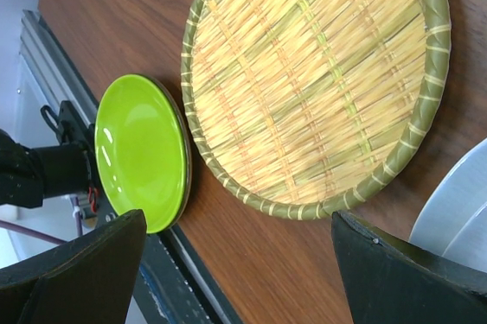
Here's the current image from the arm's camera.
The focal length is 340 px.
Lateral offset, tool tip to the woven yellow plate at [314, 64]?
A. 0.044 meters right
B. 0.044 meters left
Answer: A
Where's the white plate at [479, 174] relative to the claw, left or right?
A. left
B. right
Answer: B
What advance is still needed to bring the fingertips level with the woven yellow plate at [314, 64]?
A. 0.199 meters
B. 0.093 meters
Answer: B
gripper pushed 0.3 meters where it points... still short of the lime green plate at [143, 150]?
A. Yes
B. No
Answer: B
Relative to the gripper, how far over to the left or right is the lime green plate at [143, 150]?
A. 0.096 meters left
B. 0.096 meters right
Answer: A
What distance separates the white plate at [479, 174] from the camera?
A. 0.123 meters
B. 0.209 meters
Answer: A
